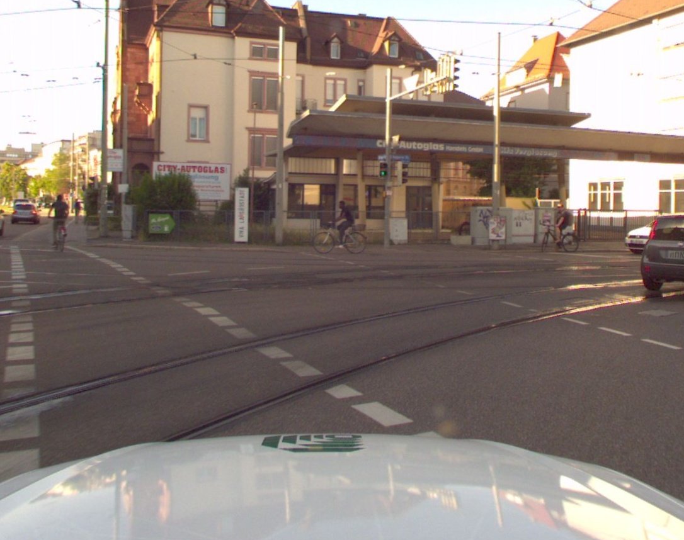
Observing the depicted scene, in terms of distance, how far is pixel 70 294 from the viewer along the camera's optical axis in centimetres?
981

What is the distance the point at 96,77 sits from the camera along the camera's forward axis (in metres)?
25.2

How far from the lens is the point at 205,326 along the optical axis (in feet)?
24.4

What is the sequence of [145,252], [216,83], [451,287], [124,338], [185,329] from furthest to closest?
1. [216,83]
2. [145,252]
3. [451,287]
4. [185,329]
5. [124,338]

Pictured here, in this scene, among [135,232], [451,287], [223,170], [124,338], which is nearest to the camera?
[124,338]

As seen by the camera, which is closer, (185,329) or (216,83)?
(185,329)

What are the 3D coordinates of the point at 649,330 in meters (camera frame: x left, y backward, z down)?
(-3.82, -8.07, 0.72)

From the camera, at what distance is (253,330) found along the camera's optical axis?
7.29 m

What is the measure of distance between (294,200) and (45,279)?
2671 centimetres

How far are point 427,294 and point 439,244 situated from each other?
13958 millimetres

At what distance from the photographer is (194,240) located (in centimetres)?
2329

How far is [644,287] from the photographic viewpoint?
1198 cm

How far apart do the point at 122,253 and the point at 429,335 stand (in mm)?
12655

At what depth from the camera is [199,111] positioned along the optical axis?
40216 mm

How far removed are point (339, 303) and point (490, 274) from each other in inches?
219

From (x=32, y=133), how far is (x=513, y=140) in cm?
4925

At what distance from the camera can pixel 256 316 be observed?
8.14m

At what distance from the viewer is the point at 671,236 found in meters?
11.3

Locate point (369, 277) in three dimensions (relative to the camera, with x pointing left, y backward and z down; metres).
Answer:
(-0.52, -12.98, 0.14)

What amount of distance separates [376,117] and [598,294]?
1371cm

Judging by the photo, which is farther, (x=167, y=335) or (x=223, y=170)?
(x=223, y=170)

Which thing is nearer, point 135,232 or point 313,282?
point 313,282

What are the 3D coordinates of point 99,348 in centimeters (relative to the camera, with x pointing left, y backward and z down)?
(252, -625, 79)
